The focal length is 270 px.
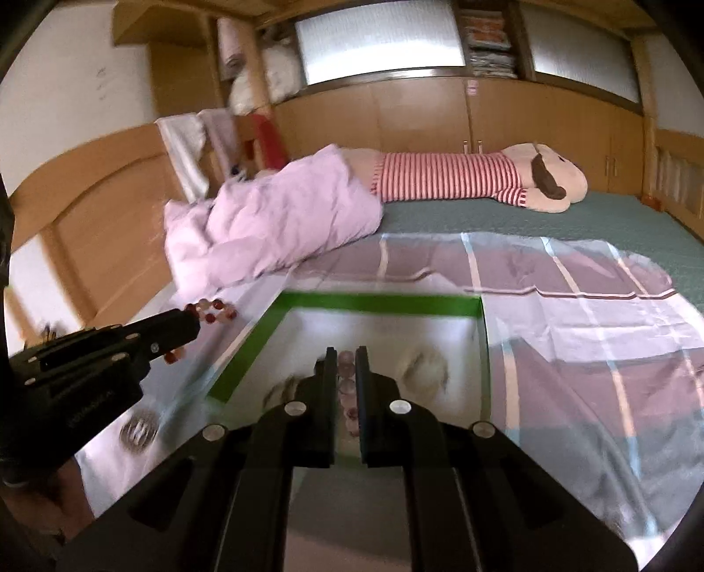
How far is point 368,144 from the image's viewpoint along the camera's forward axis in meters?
1.03

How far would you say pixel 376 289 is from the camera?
0.48 meters

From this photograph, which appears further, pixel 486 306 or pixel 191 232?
pixel 191 232

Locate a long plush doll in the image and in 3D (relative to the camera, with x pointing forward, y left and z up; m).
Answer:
(475,178), at (0.778, -0.424, 0.358)

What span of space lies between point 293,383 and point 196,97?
234.8cm

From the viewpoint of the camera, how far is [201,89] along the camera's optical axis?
4.944ft

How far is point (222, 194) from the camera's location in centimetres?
59.4

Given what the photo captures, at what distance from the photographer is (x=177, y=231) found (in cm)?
56.4

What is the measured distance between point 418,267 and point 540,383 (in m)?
0.32

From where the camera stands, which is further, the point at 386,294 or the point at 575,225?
the point at 575,225

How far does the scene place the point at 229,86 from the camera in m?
1.02

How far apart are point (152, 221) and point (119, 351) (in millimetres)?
632

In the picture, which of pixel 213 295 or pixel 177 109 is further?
pixel 177 109

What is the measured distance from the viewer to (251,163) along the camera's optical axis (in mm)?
953

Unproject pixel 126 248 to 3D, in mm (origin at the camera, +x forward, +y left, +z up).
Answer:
(474, 522, 89)

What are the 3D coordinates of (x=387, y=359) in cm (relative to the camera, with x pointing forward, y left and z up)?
(32.3, -4.9, -9.0)

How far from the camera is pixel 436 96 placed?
0.84m

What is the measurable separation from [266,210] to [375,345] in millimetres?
414
